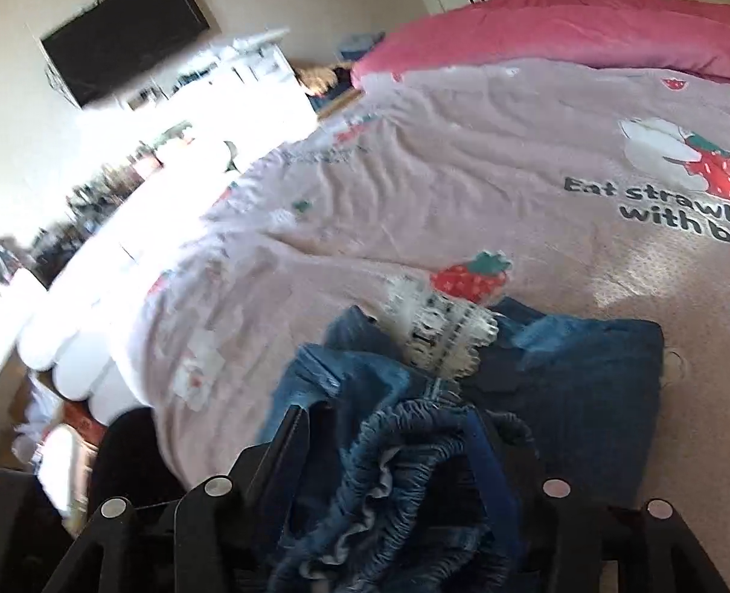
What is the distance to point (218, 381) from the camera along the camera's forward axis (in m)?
0.320

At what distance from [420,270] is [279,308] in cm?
14.1

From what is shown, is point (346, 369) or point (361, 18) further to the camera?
point (361, 18)

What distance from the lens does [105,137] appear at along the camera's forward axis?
1.276 meters

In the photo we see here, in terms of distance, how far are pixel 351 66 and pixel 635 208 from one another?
6.205 ft

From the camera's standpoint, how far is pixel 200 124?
1.388 metres

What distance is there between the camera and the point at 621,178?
261 millimetres

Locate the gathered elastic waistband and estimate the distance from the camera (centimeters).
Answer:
[403, 506], 10.6 centimeters

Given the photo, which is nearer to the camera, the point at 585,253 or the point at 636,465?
the point at 636,465

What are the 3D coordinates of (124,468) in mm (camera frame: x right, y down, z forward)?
(-259, 174, 299)

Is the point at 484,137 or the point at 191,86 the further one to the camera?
the point at 191,86

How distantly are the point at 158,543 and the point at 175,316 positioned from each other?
0.430 meters

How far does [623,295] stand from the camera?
193mm

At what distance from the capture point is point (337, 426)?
14.0 centimetres

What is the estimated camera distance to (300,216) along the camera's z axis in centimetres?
46.8

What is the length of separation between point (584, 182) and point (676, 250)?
11.5 cm

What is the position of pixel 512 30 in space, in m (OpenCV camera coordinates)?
(0.277, -0.531, 0.547)

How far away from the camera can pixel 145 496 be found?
0.286m
